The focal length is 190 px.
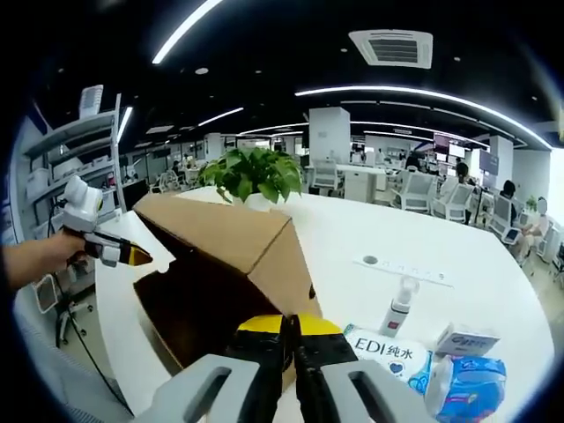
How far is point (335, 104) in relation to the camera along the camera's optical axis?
460.6 cm

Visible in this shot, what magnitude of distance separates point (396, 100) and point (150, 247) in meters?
5.756

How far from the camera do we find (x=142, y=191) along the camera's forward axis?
6.326 feet

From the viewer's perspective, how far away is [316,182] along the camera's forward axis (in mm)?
3365

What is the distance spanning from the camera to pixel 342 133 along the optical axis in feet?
16.134

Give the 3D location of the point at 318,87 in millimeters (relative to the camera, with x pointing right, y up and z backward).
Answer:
(615, 3106, -3283)

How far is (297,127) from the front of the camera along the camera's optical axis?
522.3cm

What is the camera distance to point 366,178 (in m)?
2.855

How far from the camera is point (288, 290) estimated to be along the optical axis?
0.334ft

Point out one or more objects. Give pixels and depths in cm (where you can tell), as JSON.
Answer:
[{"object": "blue packet", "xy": [471, 388]}, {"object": "small carton", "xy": [466, 339]}, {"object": "spray bottle", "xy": [398, 308], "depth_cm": 20.0}, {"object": "shoe box", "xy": [220, 233], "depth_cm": 10.2}, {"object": "wipes pack", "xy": [388, 352], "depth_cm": 15.7}]

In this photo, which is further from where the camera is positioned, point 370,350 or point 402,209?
point 402,209

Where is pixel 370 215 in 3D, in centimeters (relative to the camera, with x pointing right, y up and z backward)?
(35.8, 5.0, -78.6)

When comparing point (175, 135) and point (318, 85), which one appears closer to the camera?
point (318, 85)

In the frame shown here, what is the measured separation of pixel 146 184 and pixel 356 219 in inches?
106.51

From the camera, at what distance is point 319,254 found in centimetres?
50.3

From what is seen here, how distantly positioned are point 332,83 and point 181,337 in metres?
4.442

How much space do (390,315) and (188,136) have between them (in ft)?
23.123

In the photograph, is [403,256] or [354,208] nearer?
[403,256]
